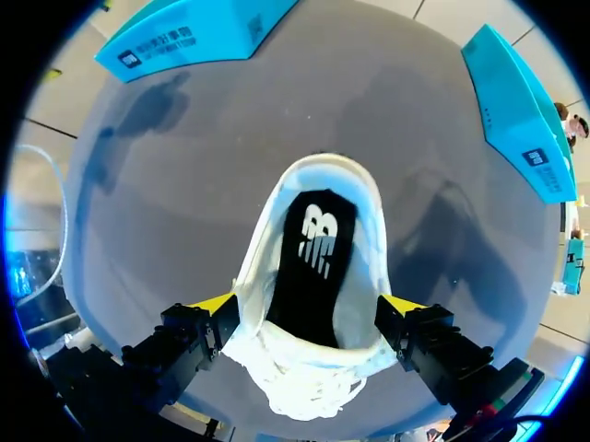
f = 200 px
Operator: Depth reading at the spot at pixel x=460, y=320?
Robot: About 20.8 centimetres.
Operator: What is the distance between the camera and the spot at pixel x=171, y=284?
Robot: About 20.1 centimetres.
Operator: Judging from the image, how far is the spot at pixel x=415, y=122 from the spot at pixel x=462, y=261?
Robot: About 20.2 centimetres.
